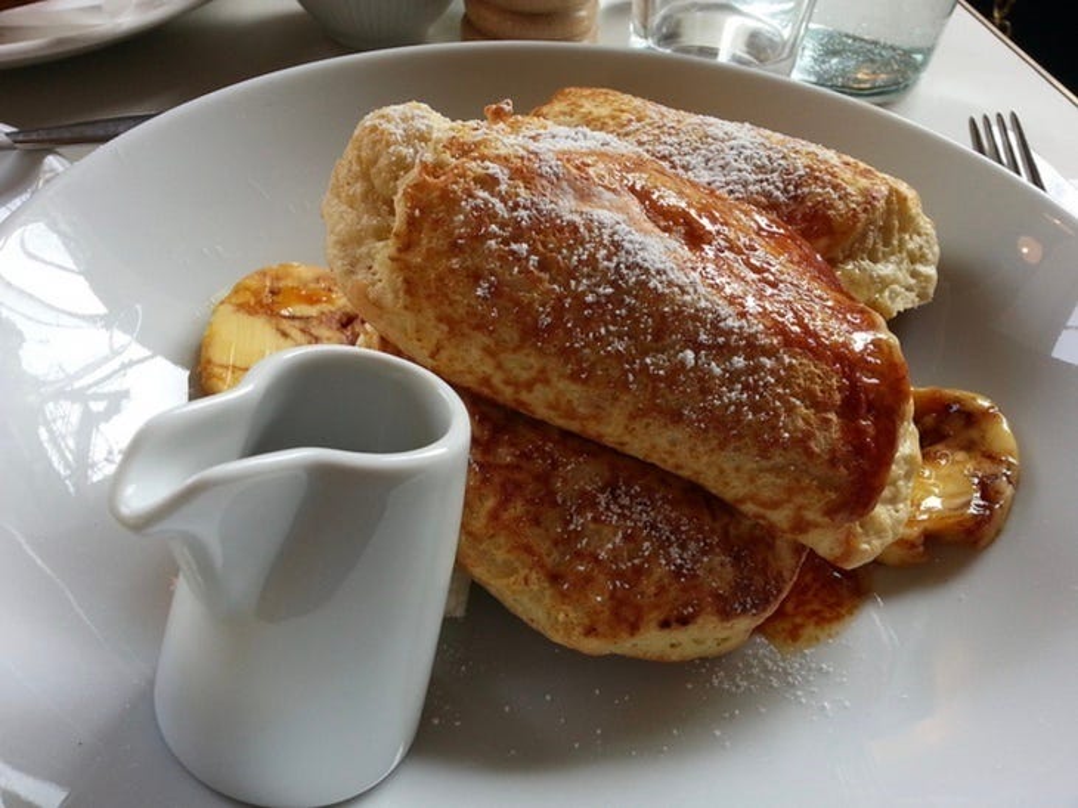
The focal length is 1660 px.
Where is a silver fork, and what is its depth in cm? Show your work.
Pixel: (1006, 145)
Opposite edges: (970, 117), (1044, 188)
Apparent size = √((1044 - 970)² + (188 - 117)²) = 103 px
Real size ≈ 2.8 cm
Distance from the camera = focal length × real size / apparent size = 1660 × 2.8 / 103 = 45.1 cm
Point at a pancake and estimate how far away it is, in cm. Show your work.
Pixel: (629, 316)
Opposite edges: (341, 157), (913, 471)
Apparent size = √((913 - 341)² + (471 - 157)²) = 653 px
Real size ≈ 11.6 cm
Distance from the camera = focal length × real size / apparent size = 1660 × 11.6 / 653 = 29.5 cm
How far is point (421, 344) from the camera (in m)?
0.301
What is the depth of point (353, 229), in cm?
31.7
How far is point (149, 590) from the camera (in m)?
0.292
